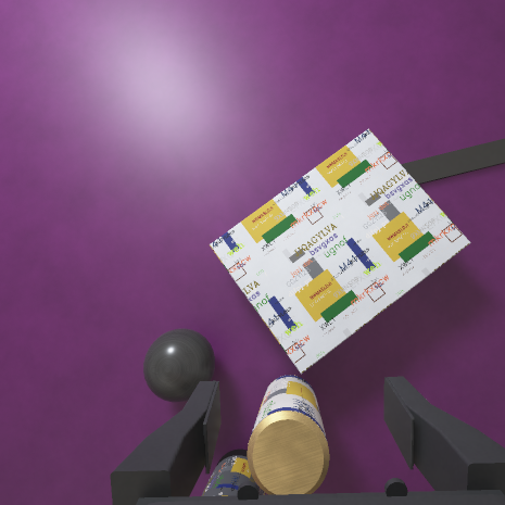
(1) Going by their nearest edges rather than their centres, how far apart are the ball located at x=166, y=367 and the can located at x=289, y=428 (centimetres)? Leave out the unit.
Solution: 5.2
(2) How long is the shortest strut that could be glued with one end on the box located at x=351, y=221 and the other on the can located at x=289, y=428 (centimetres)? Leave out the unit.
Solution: 1.1
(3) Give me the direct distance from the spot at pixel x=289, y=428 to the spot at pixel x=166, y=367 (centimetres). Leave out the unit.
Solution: 12.9
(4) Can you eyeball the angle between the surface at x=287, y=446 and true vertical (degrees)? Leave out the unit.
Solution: 90
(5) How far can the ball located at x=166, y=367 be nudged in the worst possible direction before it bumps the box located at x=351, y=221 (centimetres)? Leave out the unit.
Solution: 5.7
